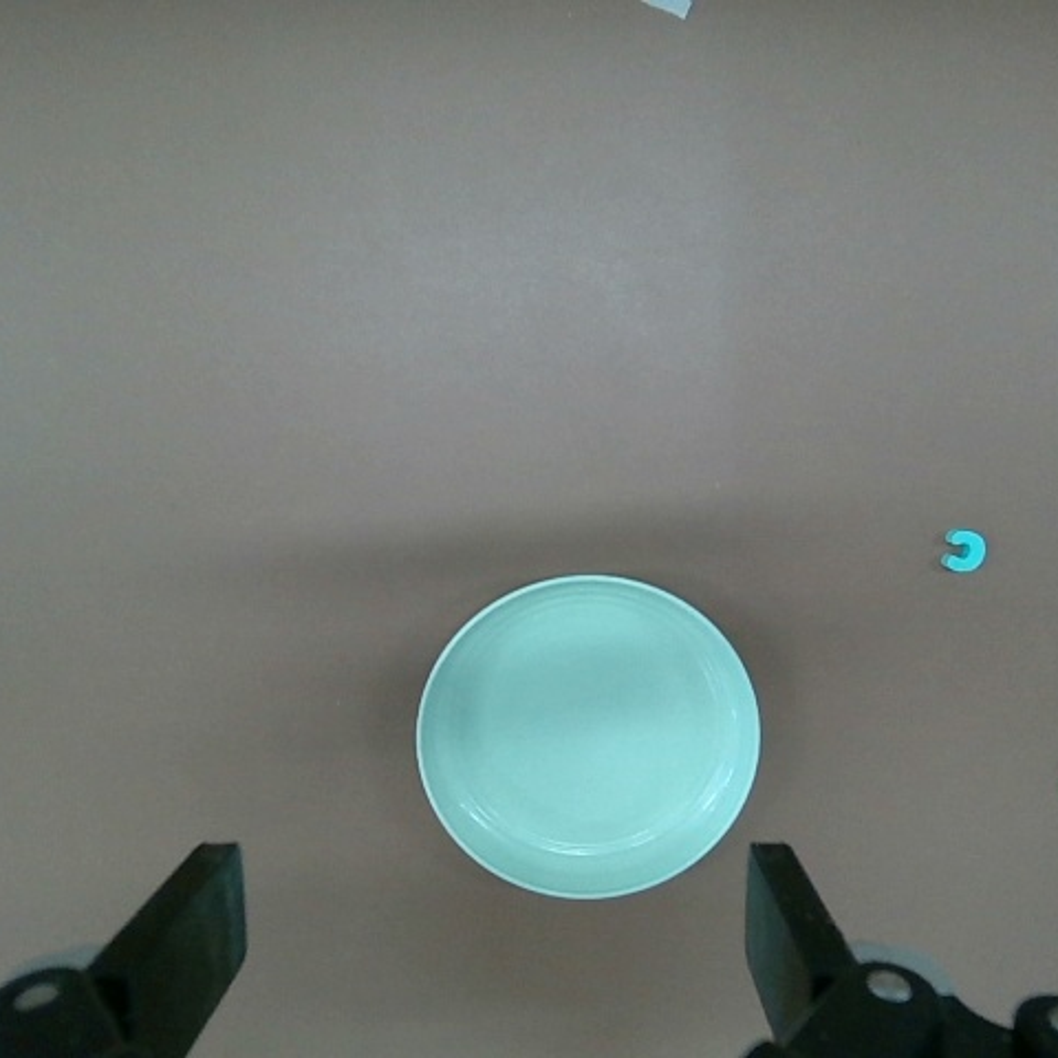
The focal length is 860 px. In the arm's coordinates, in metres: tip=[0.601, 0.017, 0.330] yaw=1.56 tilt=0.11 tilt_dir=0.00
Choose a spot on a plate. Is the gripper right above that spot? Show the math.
Plate: at (591, 715)
Where the gripper would land: (532, 533)
Gap right in the picture ~ 0.033 m
Gap up in the picture ~ -0.110 m
Picture right, in the arm's axes = (cos(yaw), sin(yaw)) = (cos(1.56), sin(1.56)) = (0.011, 1.000)
Picture up, in the arm's axes = (-sin(yaw), cos(yaw)) = (-1.000, 0.011)
Move = gap right * picture right + gap up * picture up = 0.033 * (0.011, 1.000) + (-0.110) * (-1.000, 0.011) = (0.110, 0.032) m
Target = tip + move = (0.601, 0.017) + (0.110, 0.032) = (0.711, 0.049) m
Distance to move = sqrt(0.110**2 + 0.032**2) = 0.115 m
Lined up (within 0.02 m)? 0.115 >= 0.02, so no
